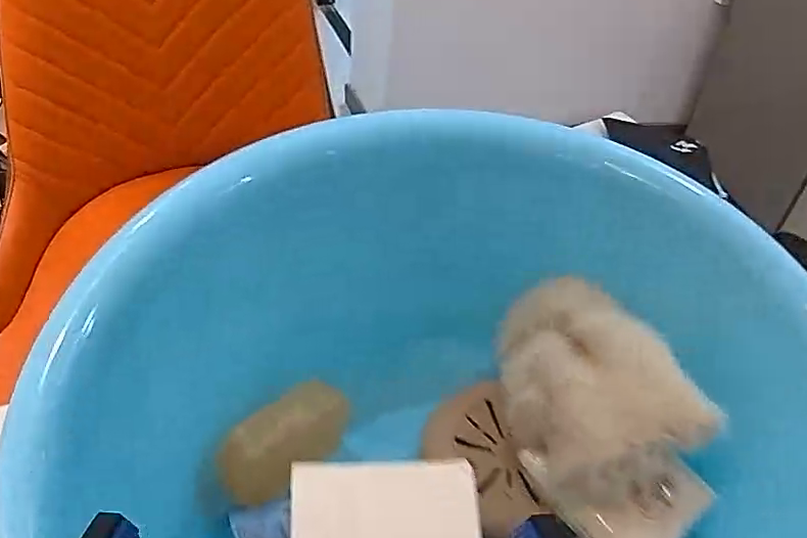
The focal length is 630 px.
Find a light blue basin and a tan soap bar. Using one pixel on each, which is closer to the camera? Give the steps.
Light blue basin: at (144, 321), depth ≈ 19.6 cm
Tan soap bar: at (282, 439), depth ≈ 24.2 cm
Comparison: 19.6 < 24.2
Closer: light blue basin
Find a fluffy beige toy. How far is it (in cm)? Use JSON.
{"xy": [594, 372], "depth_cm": 22.0}
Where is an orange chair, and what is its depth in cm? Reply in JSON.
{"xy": [144, 14], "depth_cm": 61.9}
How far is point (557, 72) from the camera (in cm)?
134.2
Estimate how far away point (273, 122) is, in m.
0.75
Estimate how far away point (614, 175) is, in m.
0.23
